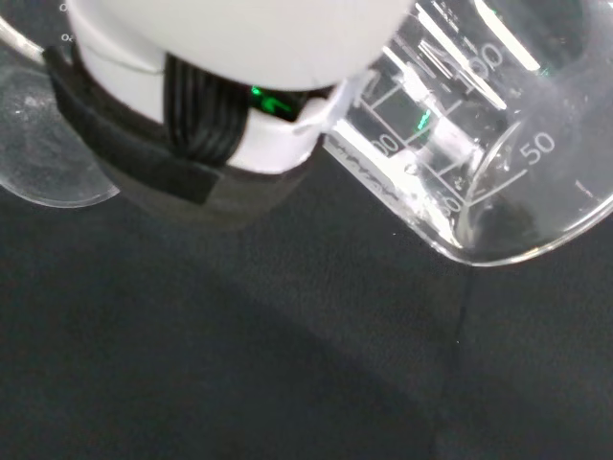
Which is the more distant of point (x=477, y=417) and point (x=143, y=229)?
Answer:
point (x=477, y=417)
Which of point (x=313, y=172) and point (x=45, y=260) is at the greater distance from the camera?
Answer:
point (x=313, y=172)
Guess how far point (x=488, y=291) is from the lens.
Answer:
approx. 12.5 in
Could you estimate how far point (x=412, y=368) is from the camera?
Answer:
approx. 11.0 in
